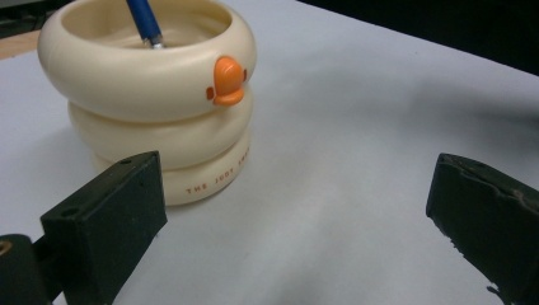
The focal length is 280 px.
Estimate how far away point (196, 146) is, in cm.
14.1
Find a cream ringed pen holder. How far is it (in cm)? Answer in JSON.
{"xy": [159, 99], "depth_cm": 11.5}
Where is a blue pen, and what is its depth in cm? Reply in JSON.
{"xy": [149, 28], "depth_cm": 15.4}
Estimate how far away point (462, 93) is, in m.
0.318
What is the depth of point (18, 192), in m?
0.170
